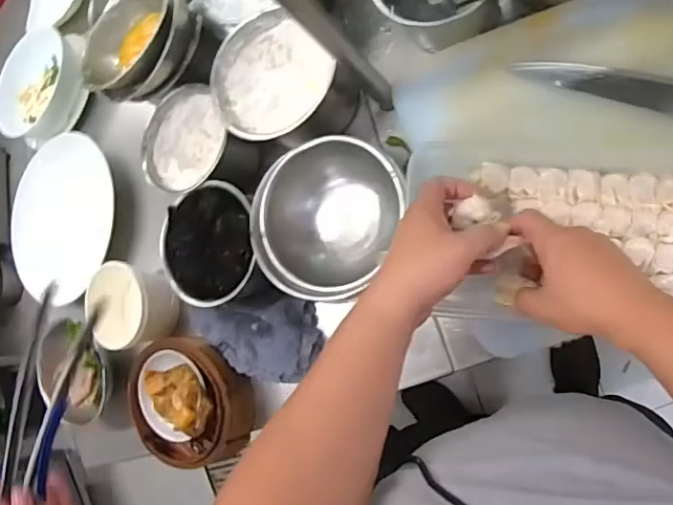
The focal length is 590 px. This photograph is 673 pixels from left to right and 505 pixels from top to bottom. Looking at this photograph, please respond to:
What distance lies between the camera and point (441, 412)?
1424 mm

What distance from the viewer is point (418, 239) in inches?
18.63

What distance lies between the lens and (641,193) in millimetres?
513

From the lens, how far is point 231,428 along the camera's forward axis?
0.691 metres

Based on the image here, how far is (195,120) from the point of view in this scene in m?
0.751

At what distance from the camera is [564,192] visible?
1.775 ft

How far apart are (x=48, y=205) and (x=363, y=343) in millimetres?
635

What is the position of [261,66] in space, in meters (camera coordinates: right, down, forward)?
(-0.098, -0.220, 0.686)

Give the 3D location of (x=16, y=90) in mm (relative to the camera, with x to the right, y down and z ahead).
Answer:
(-606, -275, 938)

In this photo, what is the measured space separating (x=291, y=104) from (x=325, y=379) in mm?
373

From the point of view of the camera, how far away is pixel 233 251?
63.9cm

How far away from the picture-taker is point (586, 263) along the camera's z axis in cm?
43.8

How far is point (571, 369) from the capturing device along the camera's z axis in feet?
4.251

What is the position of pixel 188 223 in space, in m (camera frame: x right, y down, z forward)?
(-0.174, -0.032, 0.671)
